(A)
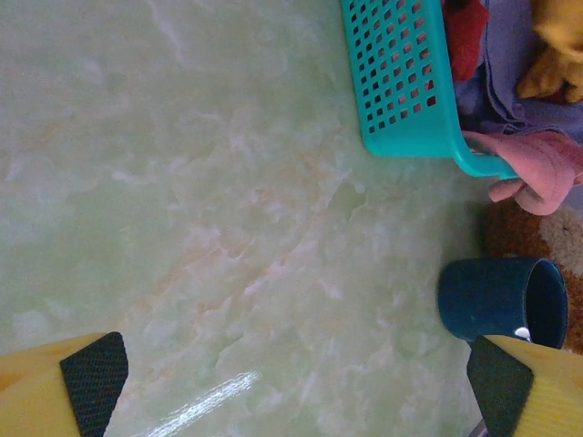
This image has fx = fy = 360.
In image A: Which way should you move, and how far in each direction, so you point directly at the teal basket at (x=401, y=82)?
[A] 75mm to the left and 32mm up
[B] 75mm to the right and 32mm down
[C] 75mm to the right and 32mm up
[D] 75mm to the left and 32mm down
C
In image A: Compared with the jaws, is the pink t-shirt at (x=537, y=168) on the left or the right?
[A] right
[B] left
A
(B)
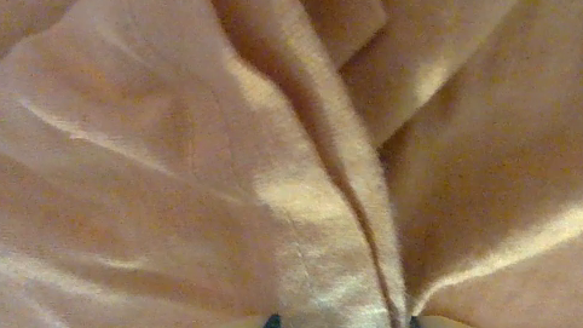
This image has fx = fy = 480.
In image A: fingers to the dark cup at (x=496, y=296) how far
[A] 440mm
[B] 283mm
B
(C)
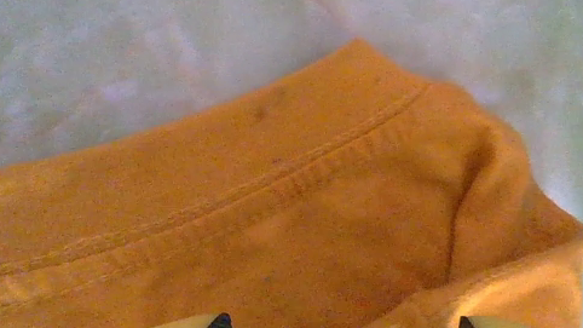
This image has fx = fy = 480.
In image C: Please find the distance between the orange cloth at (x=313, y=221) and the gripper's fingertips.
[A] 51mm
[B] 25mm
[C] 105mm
B
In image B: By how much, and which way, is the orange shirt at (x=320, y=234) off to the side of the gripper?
4mm to the left
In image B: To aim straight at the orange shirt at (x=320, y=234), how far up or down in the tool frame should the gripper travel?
18mm up
